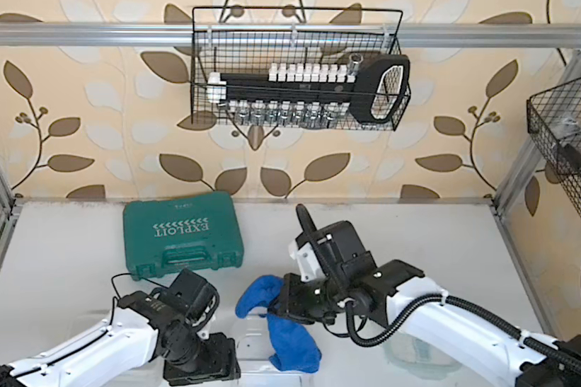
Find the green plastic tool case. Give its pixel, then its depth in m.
(190, 233), 1.102 m
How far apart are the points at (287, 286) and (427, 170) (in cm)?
60.9
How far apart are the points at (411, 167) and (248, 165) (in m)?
0.372
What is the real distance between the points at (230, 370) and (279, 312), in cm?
11.4
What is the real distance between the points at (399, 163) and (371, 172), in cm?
6.3
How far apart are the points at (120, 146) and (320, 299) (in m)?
0.614
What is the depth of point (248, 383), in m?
0.943
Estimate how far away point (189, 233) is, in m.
1.102
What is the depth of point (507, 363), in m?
0.497
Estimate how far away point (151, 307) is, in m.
0.649
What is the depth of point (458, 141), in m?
1.133
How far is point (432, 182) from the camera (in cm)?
122.1
